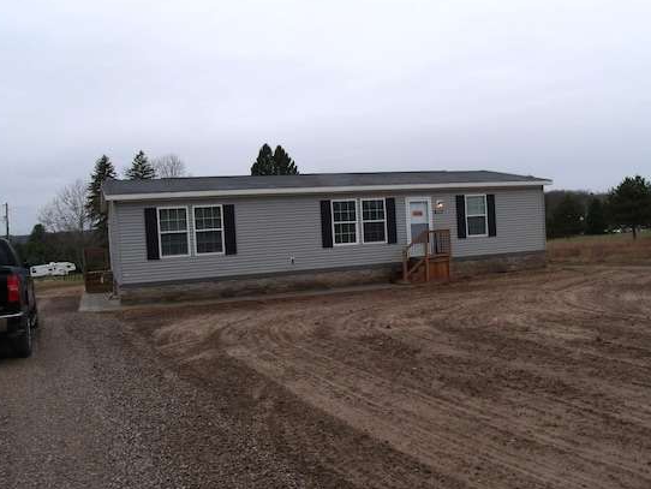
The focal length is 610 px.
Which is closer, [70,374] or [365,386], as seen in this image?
[365,386]

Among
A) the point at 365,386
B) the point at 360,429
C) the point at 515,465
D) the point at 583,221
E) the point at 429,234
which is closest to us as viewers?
the point at 515,465

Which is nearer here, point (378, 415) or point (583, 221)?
point (378, 415)

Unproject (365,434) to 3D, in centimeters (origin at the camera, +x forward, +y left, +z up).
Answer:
(465, -31, -147)

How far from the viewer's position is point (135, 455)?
173 inches

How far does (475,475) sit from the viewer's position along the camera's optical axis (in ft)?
12.5

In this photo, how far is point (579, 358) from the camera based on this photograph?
22.2 ft

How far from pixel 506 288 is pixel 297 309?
5283 mm

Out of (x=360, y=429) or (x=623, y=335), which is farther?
(x=623, y=335)

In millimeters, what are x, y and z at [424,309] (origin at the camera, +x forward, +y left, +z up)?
(11372, -1855, -1217)

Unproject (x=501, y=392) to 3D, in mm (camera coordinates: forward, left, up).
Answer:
(5602, -1626, -1367)

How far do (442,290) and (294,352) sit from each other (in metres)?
7.79

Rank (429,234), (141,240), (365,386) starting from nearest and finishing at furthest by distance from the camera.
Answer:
(365,386)
(141,240)
(429,234)

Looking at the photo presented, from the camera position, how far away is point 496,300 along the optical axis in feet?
39.8

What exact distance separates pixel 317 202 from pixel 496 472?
42.1 ft

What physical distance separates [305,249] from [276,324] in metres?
5.95

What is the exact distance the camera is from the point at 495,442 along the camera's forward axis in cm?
435

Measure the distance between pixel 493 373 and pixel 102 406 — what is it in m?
3.94

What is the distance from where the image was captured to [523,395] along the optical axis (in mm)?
5457

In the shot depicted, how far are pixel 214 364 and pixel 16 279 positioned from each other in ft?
9.47

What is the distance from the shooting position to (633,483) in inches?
142

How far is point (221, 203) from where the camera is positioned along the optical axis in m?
15.4

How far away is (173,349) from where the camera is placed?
28.9 ft
